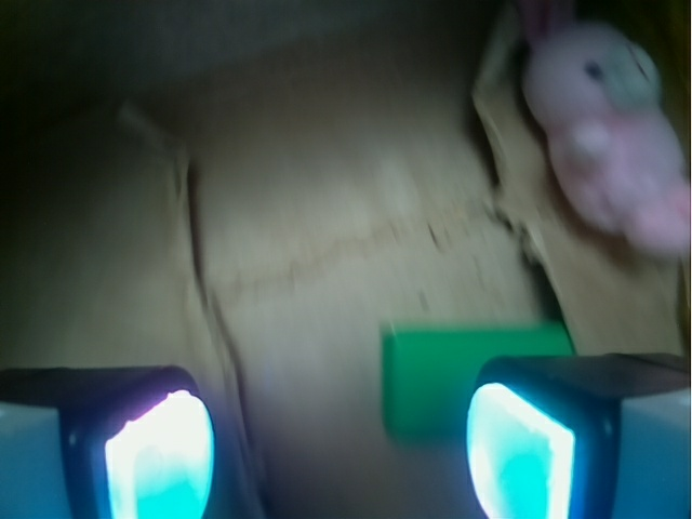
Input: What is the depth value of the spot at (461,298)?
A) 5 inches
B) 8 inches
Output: A
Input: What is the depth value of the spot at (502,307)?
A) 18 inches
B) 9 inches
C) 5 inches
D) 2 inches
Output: C
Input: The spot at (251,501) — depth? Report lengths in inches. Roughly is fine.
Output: 4 inches
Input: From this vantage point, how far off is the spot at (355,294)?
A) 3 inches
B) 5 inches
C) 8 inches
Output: B
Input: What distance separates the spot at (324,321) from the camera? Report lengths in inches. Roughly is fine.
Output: 5 inches
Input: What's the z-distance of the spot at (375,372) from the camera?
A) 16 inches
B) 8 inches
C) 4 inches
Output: C
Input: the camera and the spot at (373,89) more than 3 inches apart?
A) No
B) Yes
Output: B
